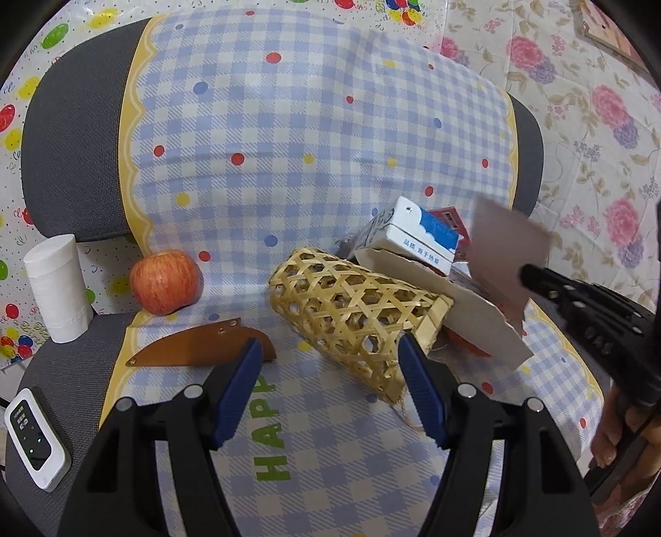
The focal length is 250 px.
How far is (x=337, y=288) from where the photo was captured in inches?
6.92

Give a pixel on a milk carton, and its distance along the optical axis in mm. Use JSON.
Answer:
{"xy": [417, 239], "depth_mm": 183}

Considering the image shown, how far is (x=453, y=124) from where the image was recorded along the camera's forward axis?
0.931 feet

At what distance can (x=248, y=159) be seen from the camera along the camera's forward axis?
0.221 m

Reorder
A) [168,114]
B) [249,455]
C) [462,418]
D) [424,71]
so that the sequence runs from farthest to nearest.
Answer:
1. [424,71]
2. [168,114]
3. [249,455]
4. [462,418]

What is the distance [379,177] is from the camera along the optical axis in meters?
0.289

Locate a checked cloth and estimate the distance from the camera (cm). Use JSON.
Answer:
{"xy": [289, 123], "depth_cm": 21.5}

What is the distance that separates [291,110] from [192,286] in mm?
207

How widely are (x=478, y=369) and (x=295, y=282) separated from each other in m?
0.201

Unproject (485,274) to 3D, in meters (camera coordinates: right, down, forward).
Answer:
(0.136, -0.005, 0.194)

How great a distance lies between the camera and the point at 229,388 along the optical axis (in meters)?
0.077

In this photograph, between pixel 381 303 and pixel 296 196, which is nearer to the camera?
pixel 381 303

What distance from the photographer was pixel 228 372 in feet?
0.277

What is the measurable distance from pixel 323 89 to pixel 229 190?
0.144m

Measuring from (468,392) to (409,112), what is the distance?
1.041ft

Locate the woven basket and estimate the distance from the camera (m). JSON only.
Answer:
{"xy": [351, 314], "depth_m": 0.163}

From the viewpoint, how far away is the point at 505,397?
0.188m

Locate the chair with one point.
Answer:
[74, 123]

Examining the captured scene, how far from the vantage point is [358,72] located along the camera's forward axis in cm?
22.2

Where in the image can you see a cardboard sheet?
(455,306)

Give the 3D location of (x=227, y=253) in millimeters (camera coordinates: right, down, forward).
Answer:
(-121, -30, 282)

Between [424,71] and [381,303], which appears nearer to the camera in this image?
[381,303]
